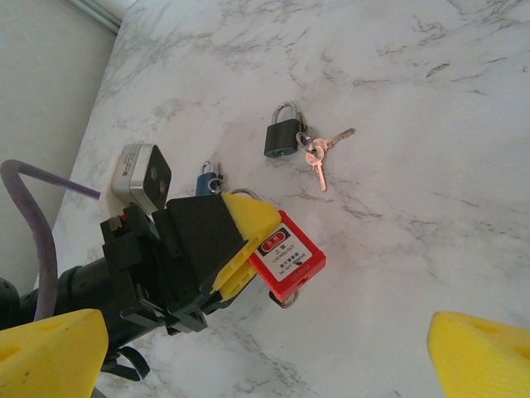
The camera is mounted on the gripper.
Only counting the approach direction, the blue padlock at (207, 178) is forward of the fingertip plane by 9.6 in.
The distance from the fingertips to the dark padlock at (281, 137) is 8.1 in.
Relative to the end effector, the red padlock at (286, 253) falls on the right.
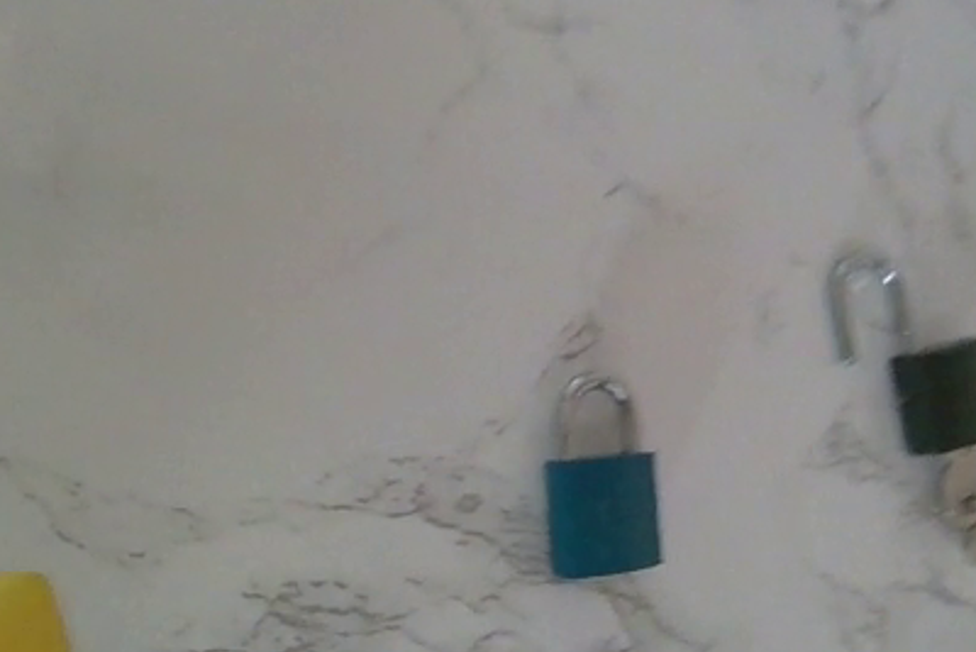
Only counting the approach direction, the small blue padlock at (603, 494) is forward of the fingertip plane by 3.5 in.
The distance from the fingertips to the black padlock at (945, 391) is 7.9 in.
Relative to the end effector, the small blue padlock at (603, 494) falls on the right.
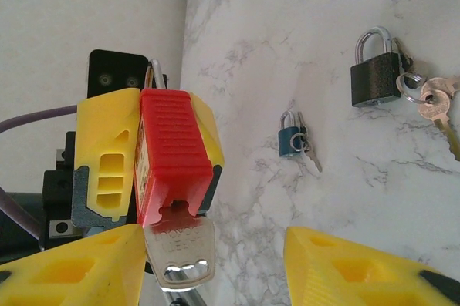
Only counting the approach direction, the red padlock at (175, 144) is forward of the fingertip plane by 0.8 in.
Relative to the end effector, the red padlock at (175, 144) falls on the left.
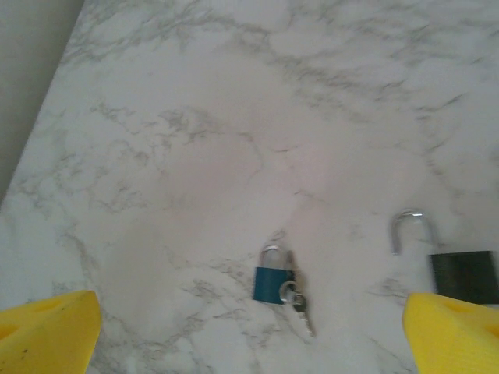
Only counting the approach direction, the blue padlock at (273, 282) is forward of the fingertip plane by 4.1 in.
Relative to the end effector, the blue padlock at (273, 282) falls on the right.
